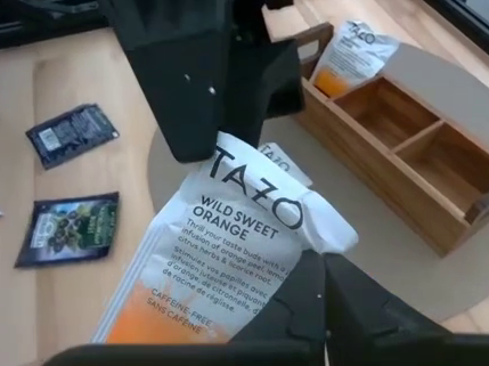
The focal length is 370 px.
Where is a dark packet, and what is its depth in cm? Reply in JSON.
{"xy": [70, 235], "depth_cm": 30.8}
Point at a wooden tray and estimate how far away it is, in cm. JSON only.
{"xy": [442, 180], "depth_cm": 33.3}
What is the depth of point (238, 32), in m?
0.168
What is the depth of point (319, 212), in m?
0.109
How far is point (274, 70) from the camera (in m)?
0.159
